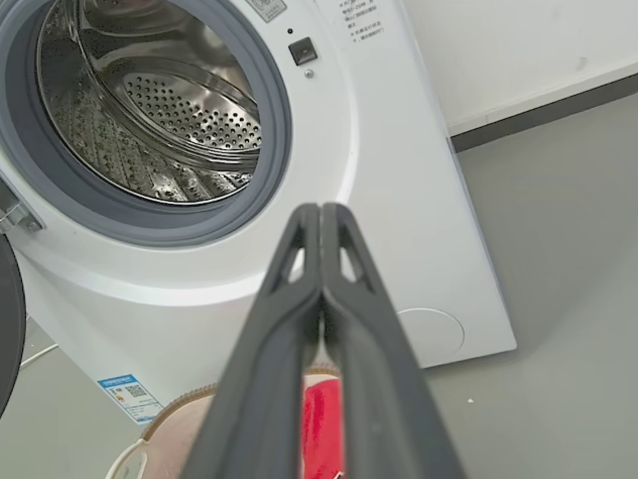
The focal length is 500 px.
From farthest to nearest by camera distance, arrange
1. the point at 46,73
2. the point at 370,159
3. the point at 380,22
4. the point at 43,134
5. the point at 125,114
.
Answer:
the point at 125,114
the point at 46,73
the point at 43,134
the point at 370,159
the point at 380,22

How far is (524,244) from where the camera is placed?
84.2 centimetres

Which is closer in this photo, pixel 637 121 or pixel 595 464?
pixel 595 464

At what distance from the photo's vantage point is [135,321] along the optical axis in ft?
2.239

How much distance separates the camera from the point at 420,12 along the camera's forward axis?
970 millimetres

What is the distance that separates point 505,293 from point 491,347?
0.472ft

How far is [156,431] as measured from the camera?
647mm

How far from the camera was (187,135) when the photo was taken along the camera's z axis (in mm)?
938

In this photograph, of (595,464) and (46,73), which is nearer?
(595,464)

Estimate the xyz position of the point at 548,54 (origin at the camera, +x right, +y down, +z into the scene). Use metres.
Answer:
(0.477, -0.383, 0.999)

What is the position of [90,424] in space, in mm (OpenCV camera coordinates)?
(-428, 343, 953)

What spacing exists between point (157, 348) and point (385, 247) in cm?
36.4

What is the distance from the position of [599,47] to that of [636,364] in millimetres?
682

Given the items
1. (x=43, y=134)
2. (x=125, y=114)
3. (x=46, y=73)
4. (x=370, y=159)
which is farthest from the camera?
(x=125, y=114)

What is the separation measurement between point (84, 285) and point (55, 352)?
67.8 cm

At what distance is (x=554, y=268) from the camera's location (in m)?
0.774

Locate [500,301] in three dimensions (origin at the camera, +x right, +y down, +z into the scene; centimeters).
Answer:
(21.8, 7.2, 61.0)

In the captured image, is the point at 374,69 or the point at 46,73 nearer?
the point at 374,69

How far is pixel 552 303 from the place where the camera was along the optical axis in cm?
72.9

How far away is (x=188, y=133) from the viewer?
3.068 ft

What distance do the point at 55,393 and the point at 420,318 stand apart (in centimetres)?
85.1

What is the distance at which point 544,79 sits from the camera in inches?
40.58

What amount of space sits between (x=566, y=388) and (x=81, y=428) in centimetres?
83.7
